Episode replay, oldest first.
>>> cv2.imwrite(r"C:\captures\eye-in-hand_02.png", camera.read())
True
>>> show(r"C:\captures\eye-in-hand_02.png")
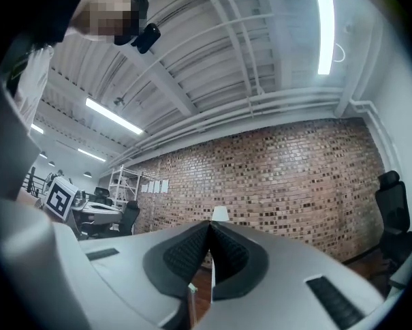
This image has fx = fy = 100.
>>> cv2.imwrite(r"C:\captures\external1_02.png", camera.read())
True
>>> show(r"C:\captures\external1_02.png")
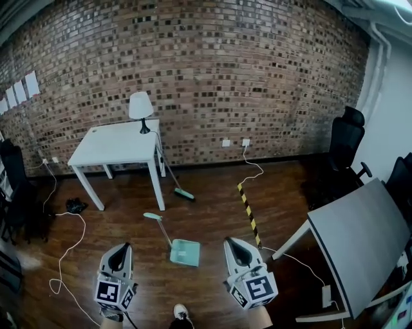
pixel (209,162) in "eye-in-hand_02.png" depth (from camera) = 177.6 centimeters
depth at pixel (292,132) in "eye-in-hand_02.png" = 124.3 centimeters
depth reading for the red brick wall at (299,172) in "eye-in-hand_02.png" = 105.5 centimeters
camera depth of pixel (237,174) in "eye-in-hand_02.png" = 146.8 centimeters
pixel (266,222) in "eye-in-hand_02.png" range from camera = 106.7 centimeters
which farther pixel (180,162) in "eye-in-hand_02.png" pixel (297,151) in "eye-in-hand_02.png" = pixel (180,162) in "eye-in-hand_02.png"
